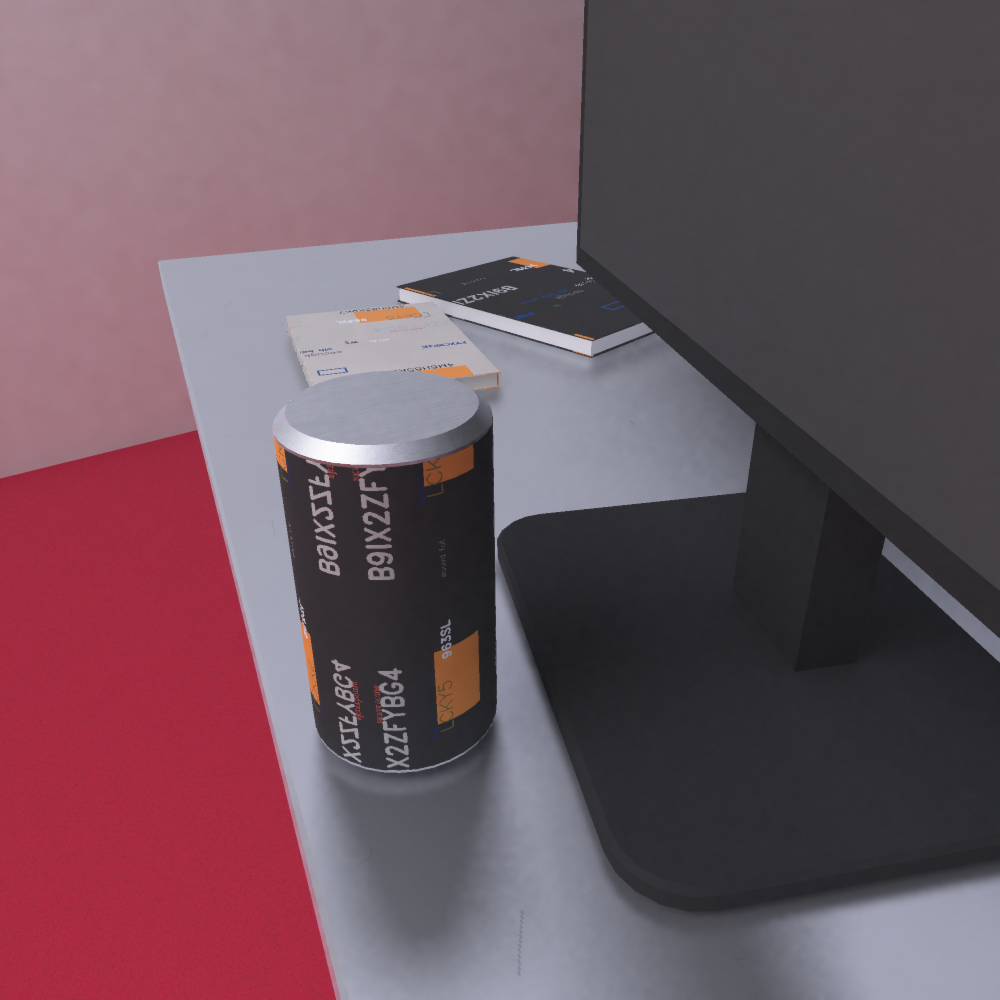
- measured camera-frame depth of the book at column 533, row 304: 0.74 m
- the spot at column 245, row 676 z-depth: 1.66 m
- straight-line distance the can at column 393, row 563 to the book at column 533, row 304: 0.52 m
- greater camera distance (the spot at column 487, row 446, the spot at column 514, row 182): the spot at column 514, row 182
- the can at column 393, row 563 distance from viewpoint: 0.25 m
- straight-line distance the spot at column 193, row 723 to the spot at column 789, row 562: 1.44 m
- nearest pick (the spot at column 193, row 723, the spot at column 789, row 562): the spot at column 789, row 562
